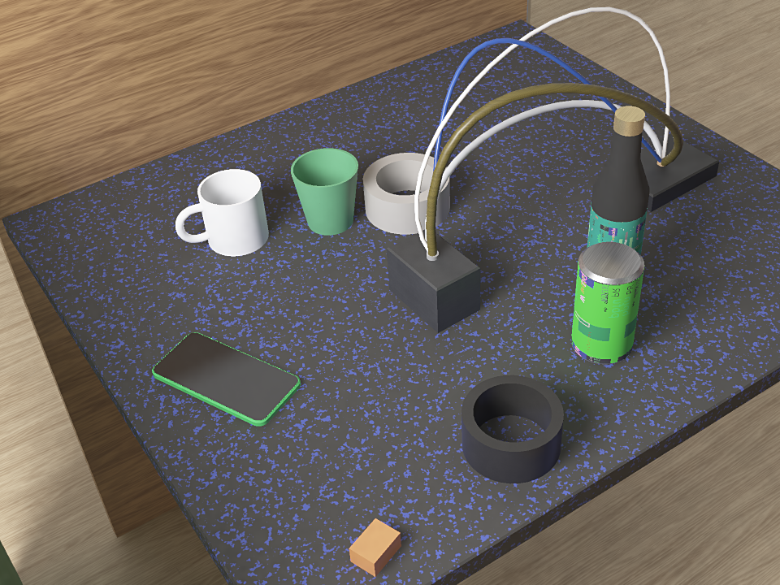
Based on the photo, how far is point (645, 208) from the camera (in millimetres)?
1111

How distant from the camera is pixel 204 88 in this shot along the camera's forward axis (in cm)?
143.1

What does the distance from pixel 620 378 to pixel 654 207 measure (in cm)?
29.6

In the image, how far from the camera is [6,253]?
4.586 feet

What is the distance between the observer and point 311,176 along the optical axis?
131.0 cm

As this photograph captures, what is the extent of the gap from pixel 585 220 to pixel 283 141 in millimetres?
446

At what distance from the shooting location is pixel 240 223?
1250 millimetres

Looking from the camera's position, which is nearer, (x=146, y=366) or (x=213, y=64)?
(x=146, y=366)

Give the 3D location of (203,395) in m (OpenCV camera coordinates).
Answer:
(-0.197, 0.109, 1.099)

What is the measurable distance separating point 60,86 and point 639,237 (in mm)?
739

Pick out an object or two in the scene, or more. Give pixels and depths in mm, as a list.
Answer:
- cup [328,201]: 1256 mm
- mug [229,221]: 1245 mm

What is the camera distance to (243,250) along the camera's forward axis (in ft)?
4.192

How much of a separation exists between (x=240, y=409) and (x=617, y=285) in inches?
16.01

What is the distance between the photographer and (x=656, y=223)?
1.285 m

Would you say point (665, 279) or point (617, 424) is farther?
point (665, 279)

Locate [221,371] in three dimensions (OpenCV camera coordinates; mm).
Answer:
(-182, 86, 1123)

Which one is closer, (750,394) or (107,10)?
(750,394)

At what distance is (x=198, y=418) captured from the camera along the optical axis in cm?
108.6
